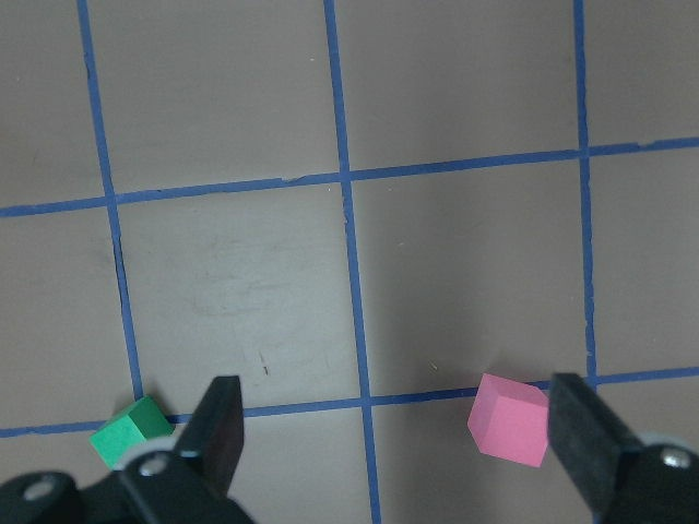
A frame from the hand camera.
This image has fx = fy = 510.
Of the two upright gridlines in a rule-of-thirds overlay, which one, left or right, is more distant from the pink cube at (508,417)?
left
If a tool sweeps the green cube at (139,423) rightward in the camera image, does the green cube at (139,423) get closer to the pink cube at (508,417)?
yes
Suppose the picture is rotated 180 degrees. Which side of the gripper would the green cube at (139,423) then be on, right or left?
right
